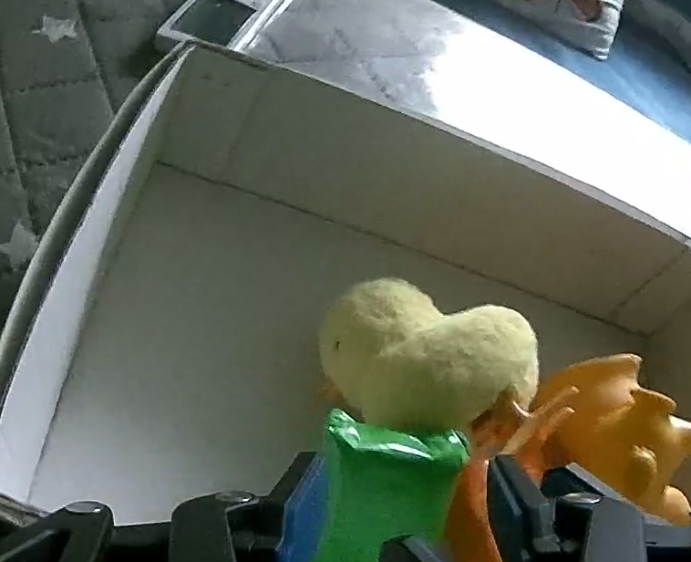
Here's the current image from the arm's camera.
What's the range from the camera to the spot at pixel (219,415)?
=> 23.5 cm
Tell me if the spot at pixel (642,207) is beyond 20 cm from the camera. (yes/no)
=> yes
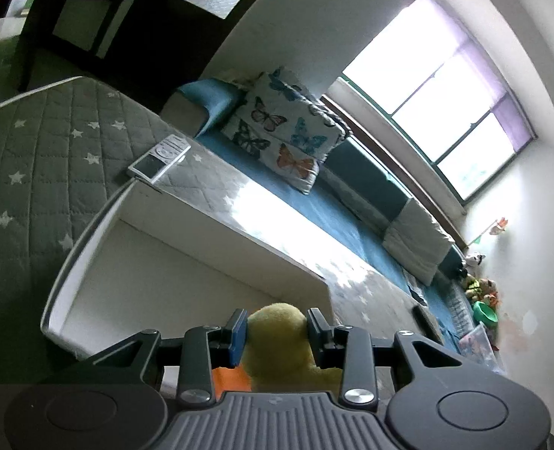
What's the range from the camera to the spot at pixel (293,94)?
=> 147.5 cm
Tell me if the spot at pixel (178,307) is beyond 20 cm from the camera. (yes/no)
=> yes
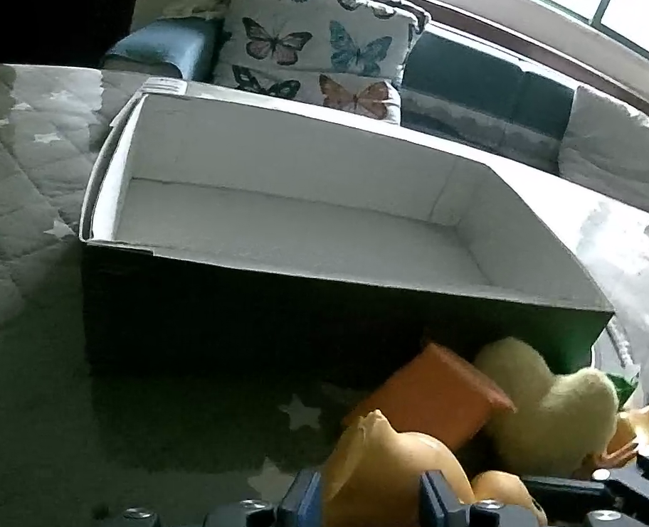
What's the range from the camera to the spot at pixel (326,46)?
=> 157.5 cm
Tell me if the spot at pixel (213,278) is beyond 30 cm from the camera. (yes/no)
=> no
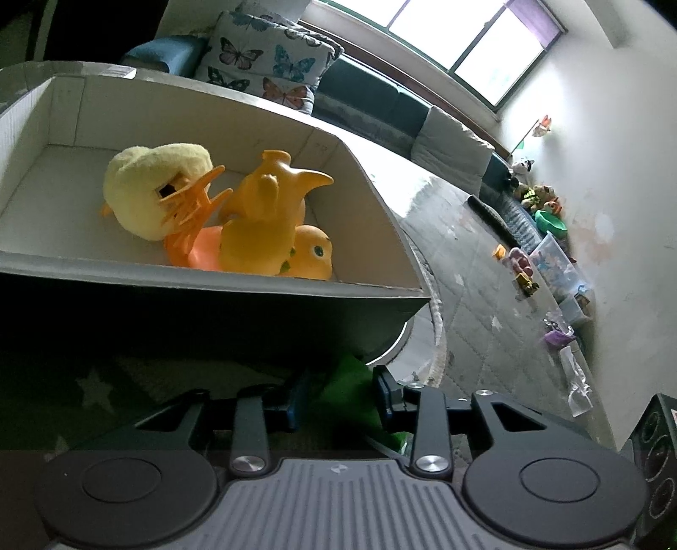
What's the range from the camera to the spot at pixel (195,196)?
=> 14.5 cm
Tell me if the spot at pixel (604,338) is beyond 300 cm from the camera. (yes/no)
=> no
